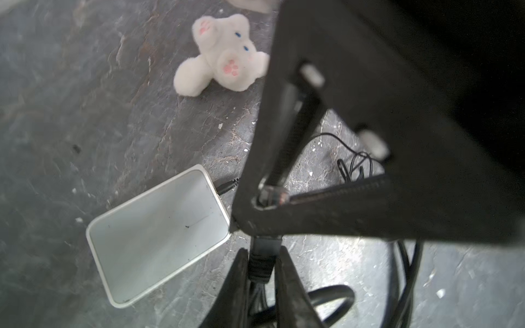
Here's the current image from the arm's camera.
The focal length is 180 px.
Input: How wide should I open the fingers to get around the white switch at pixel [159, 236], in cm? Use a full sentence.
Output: To fit around the white switch at pixel [159, 236], the fingers should spread 7 centimeters.
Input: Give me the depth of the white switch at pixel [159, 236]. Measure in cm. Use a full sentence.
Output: The camera sees the white switch at pixel [159, 236] at a depth of 15 centimeters.
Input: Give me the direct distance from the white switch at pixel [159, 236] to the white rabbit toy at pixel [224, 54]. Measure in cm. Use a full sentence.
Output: The white switch at pixel [159, 236] and the white rabbit toy at pixel [224, 54] sit about 17 centimeters from each other.
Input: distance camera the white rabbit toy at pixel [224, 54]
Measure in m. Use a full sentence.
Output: The camera is separated from the white rabbit toy at pixel [224, 54] by 0.18 meters.
